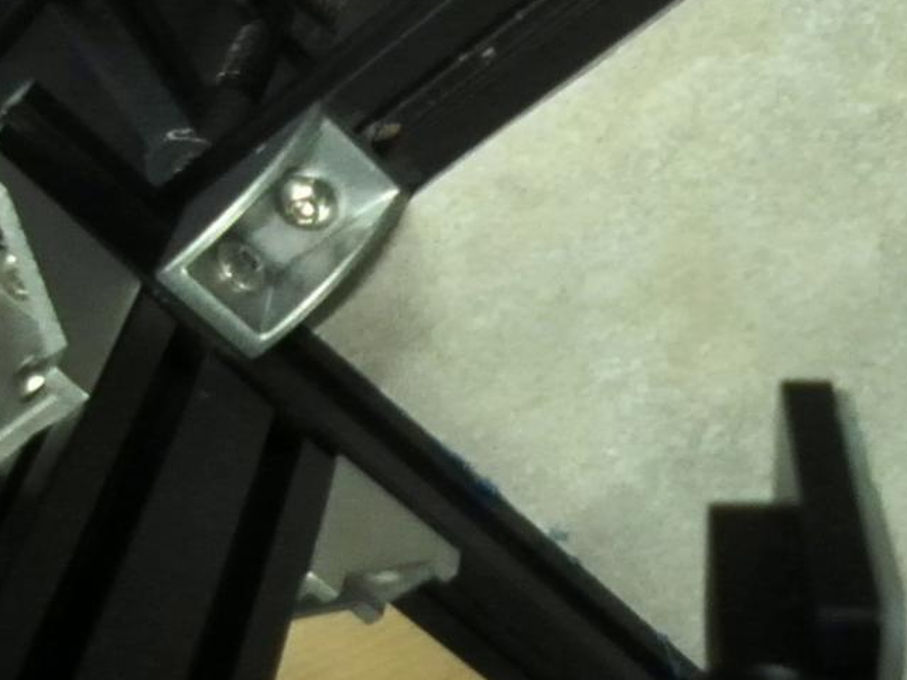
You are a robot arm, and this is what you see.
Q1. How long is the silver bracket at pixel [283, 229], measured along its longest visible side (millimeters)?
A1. 34 millimeters

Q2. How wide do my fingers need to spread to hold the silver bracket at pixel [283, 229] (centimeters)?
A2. 2.3 centimeters

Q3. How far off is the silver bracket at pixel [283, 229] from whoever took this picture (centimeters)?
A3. 22.6 centimeters

